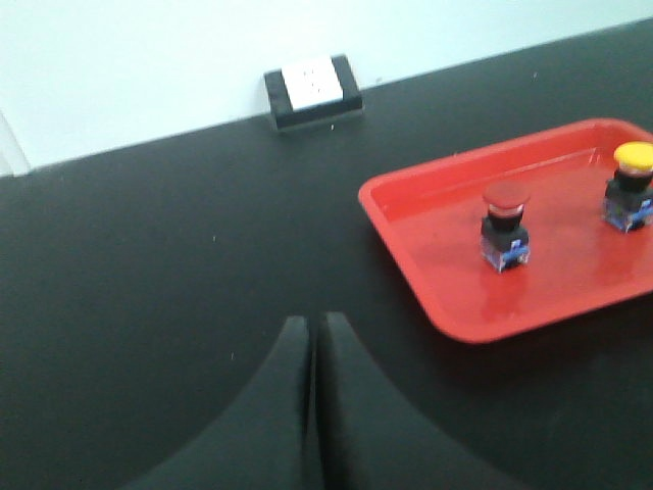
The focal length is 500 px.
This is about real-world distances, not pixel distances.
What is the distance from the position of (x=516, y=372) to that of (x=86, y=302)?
425mm

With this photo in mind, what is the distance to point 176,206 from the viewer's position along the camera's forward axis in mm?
677

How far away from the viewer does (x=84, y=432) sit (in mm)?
403

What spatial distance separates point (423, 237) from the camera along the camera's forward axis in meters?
0.53

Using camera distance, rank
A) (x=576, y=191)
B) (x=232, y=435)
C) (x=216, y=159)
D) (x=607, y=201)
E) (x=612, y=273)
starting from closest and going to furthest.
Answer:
(x=232, y=435)
(x=612, y=273)
(x=607, y=201)
(x=576, y=191)
(x=216, y=159)

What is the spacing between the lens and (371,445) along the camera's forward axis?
0.07 meters

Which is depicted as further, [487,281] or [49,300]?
[49,300]

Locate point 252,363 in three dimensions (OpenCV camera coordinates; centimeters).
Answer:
(-5.5, 12.0, 43.1)

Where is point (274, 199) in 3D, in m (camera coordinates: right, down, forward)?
(-0.054, -0.030, 0.649)

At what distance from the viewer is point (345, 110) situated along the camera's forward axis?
0.83m

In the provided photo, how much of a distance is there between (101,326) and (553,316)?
0.41 metres

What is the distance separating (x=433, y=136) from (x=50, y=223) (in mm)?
545

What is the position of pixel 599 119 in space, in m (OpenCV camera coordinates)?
(0.337, -0.123, 0.610)

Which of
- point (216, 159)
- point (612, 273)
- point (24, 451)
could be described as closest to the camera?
point (24, 451)

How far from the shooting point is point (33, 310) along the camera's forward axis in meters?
0.54

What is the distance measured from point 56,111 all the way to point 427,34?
634 mm

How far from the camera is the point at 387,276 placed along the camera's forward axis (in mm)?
491

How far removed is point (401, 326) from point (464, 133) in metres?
0.37

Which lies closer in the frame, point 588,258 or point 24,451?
point 24,451

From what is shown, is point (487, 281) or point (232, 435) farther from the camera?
point (487, 281)

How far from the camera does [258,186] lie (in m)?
0.69

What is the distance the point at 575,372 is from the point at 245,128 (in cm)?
63.5

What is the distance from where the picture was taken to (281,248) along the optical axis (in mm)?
559
